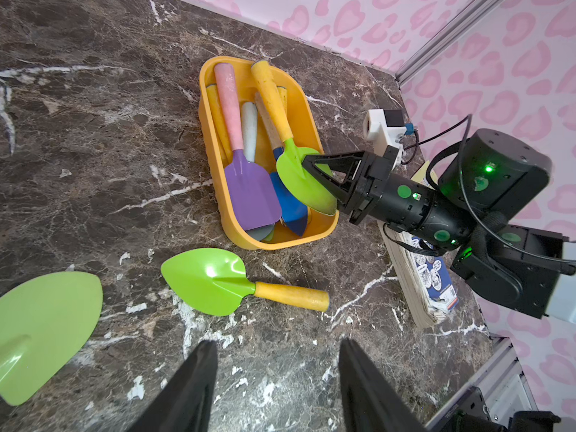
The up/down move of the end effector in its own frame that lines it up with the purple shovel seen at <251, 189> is 1.1 in down.
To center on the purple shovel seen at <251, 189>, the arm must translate left.
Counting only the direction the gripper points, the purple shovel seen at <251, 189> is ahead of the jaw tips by 9.3 in.
